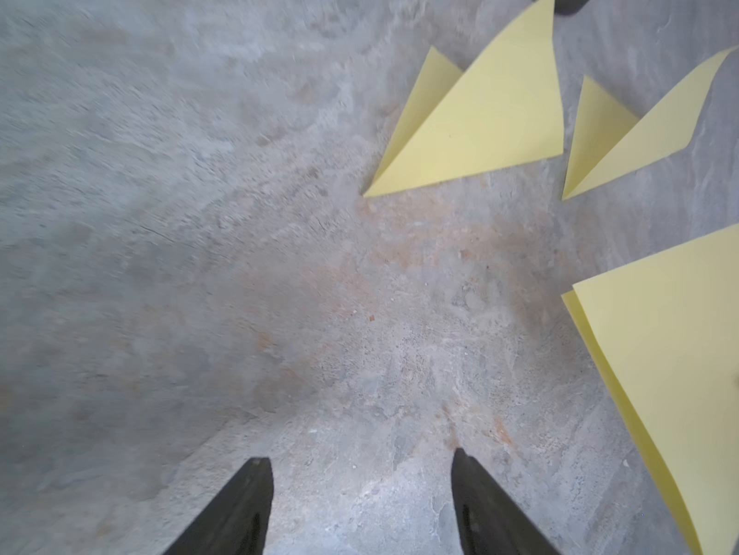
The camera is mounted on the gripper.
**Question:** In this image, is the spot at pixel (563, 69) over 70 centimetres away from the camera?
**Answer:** no

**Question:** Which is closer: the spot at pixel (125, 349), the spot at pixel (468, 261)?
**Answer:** the spot at pixel (125, 349)

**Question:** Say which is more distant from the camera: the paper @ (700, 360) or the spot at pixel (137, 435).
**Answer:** the paper @ (700, 360)

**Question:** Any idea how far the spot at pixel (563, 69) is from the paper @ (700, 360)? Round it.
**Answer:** 25 centimetres

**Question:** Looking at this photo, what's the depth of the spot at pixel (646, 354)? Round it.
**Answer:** 16 centimetres

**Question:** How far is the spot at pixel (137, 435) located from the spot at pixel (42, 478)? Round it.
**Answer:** 4 centimetres

